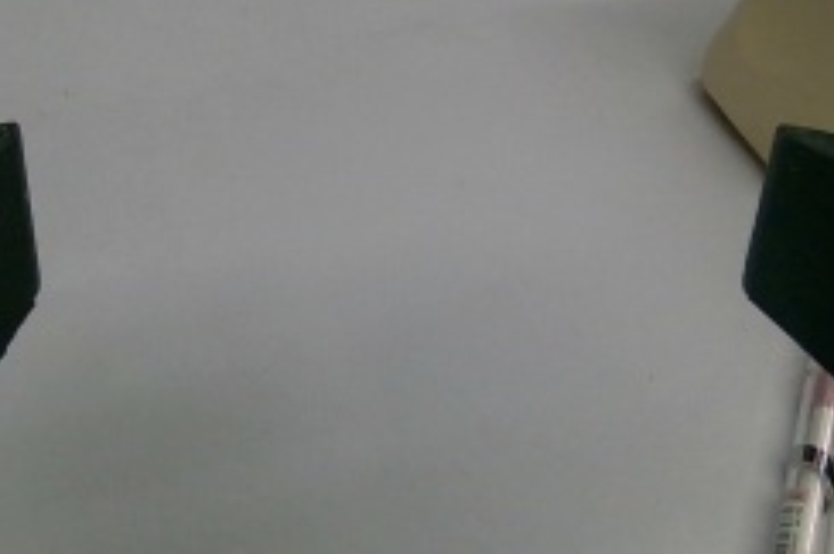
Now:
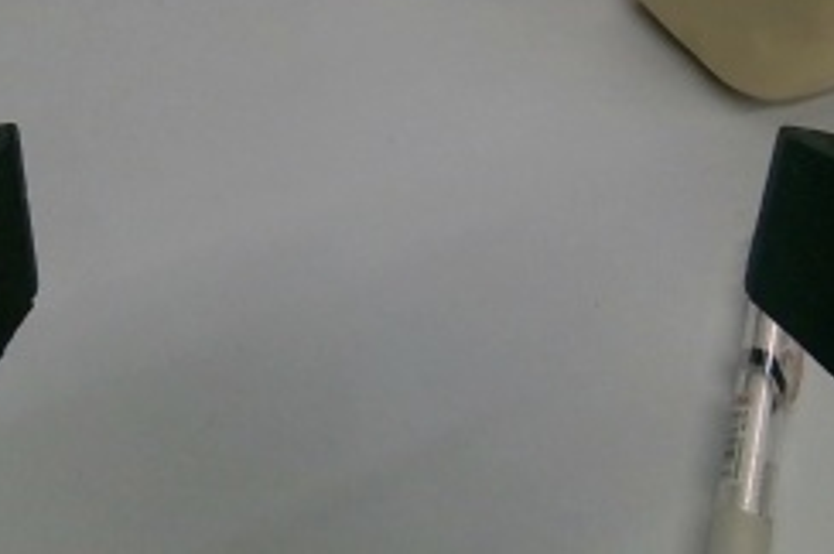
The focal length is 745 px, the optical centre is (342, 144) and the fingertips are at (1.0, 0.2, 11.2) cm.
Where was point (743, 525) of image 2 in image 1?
out of view
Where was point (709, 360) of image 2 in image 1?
[759, 452]
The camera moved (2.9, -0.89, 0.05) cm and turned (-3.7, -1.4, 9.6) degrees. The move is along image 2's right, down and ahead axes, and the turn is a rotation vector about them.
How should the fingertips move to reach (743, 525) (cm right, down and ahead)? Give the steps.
Same point in image 1: out of view, so can't triangulate
Estimated depth ≈ 17.1 cm
Right of the camera ≈ 9.3 cm
Down from the camera ≈ 8.9 cm
From the fingertips = (right, down, depth) − fingertips = (9.3, 8.9, 17.1) − (1.0, 0.2, 11.2) = (8.3, 8.7, 5.9) cm
Would closing now pinch that exact spot? no
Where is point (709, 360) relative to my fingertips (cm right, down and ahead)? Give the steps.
Same point in image 1: (759, 452)
Lens distortion: small
With the camera's turn undone = (759, 452) rotated by (3.7, 1.4, -9.6) degrees = (816, 327)
Shift in x = 816 − 709 = 107 px
Pixels from centre = 816 − 342 = 474 px
Depth = (focal length × move right − pixels from centre × move ahead) ÷ shift = (745 × 2.9 − 474 × 0.05) ÷ 107 = (2160.5 − 23.7) ÷ 107 = 2136.8 ÷ 107 = 20.0 cm
Right of the camera = (x − centre x) × depth ÷ focal length = (709 − 342) × 20.0 ÷ 745 = 9.9 cm
Down from the camera = (y − centre y) × depth ÷ focal length = (360 − 144) × 20.0 ÷ 745 = 5.8 cm
From the fingertips = (right, down, depth) − fingertips = (9.9, 5.8, 20.0) − (1.0, 0.2, 11.2) = (8.9, 5.6, 8.8) cm
Would closing now pinch that exact spot? no
